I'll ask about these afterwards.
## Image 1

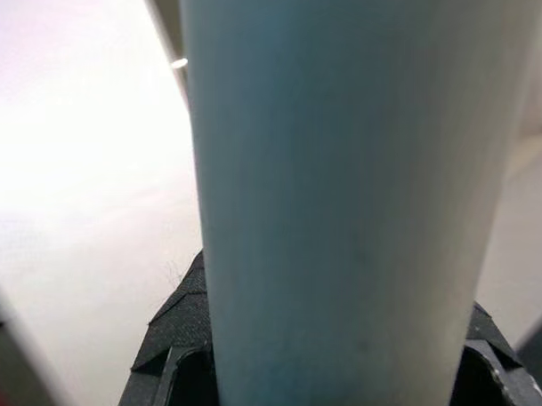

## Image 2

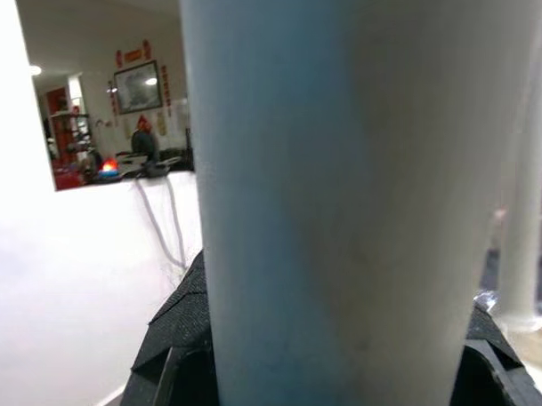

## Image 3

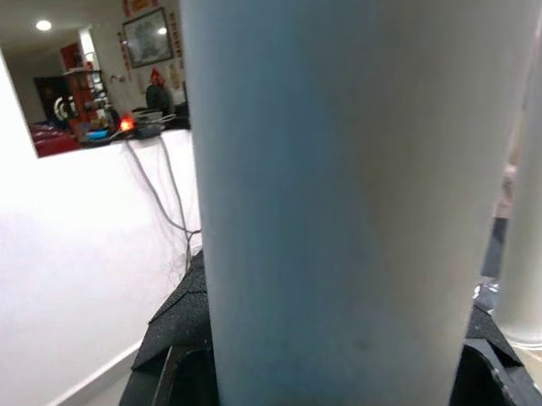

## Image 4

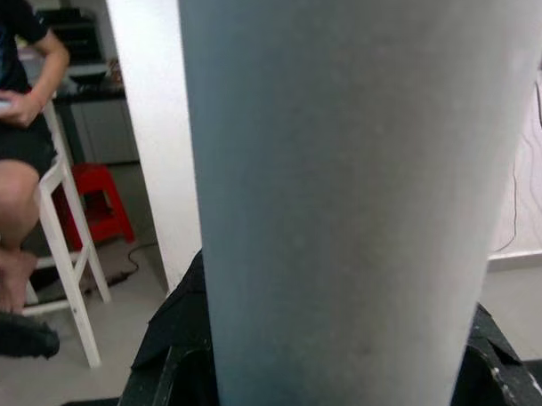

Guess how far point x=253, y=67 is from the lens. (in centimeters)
It's 4.5 cm away.
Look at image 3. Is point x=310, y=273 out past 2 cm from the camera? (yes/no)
Yes.
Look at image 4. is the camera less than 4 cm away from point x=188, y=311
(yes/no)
No.
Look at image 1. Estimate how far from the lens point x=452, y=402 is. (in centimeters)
About 6.3 cm from the camera.
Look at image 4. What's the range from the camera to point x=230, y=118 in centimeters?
4.9 cm from the camera.
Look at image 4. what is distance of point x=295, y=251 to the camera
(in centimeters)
Roughly 5.1 cm.
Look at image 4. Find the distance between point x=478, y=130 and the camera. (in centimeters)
Around 4.6 cm.
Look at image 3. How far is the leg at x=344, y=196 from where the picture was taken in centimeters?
The leg at x=344, y=196 sits about 4.7 cm away.
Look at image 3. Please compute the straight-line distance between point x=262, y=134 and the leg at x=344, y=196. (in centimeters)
Just about 1.4 cm.
